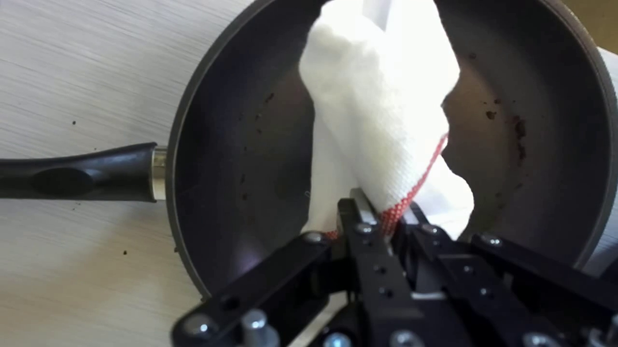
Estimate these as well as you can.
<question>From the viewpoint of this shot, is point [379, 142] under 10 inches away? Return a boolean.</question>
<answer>true</answer>
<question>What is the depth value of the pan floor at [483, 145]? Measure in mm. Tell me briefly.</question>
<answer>Looking through the camera, the pan floor at [483, 145] is about 284 millimetres away.</answer>
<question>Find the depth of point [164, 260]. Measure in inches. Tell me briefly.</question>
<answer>Point [164, 260] lies at roughly 12.2 inches from the camera.</answer>
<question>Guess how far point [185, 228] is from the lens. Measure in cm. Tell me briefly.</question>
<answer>Point [185, 228] appears at a camera distance of 25.2 centimetres.</answer>
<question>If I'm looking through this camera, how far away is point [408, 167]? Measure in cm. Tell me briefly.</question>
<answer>The distance from the camera to point [408, 167] is 13.8 centimetres.</answer>
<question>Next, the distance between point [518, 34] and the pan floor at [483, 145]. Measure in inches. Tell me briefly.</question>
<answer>A string stretched from point [518, 34] to the pan floor at [483, 145] would measure 3.3 inches.</answer>
